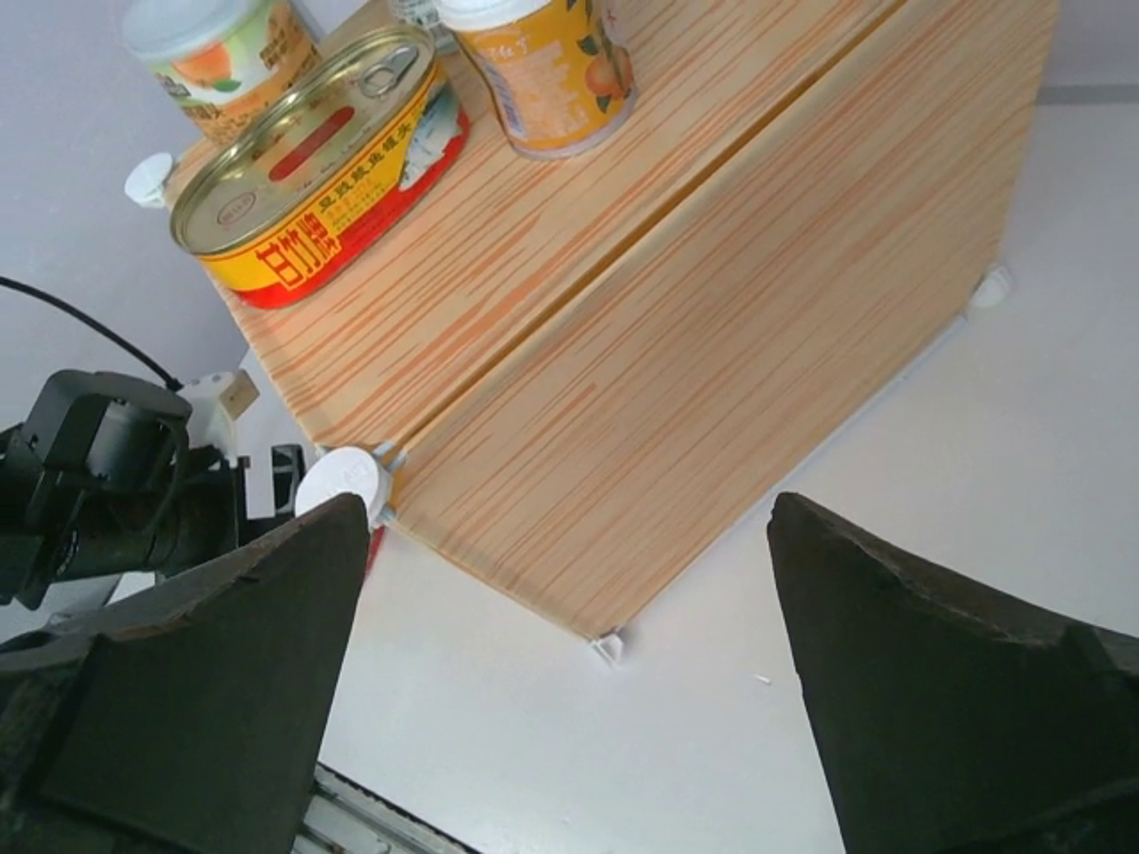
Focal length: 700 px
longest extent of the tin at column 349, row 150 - 0.138 m
